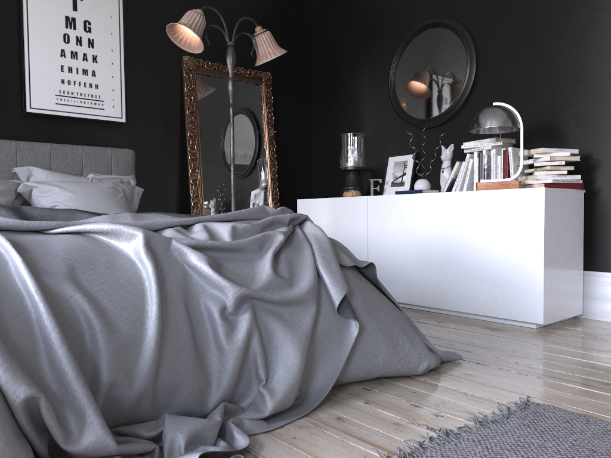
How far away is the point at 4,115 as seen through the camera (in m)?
3.93

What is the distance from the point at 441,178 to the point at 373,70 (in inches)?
61.1

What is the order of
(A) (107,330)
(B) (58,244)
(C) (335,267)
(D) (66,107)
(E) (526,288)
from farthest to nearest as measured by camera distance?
(D) (66,107), (E) (526,288), (C) (335,267), (B) (58,244), (A) (107,330)

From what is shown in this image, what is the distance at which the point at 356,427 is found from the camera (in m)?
1.81

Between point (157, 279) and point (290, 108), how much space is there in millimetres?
4147

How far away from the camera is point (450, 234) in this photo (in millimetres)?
3731

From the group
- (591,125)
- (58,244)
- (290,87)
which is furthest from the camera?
(290,87)

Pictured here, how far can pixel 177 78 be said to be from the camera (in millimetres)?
4805

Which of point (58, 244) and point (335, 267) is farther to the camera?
point (335, 267)

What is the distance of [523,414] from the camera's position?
6.22 ft

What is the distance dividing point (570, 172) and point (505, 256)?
2.87 ft

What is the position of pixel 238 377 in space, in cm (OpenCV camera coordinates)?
(-24, 49, 188)

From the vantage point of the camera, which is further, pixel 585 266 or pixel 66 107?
pixel 66 107

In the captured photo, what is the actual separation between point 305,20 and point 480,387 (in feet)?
15.3

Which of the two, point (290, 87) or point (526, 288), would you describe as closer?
point (526, 288)

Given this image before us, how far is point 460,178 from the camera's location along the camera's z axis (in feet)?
13.1

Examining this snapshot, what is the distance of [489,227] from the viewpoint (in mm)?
3497

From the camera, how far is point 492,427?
178cm

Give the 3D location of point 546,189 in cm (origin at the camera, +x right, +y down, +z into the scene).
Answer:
(146, -30, 322)

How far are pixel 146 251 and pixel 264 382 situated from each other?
62 cm

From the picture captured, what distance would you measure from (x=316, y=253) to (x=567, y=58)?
2649 mm

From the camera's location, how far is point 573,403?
2.02 m

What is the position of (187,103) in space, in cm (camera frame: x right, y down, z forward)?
(-108, -124, 480)
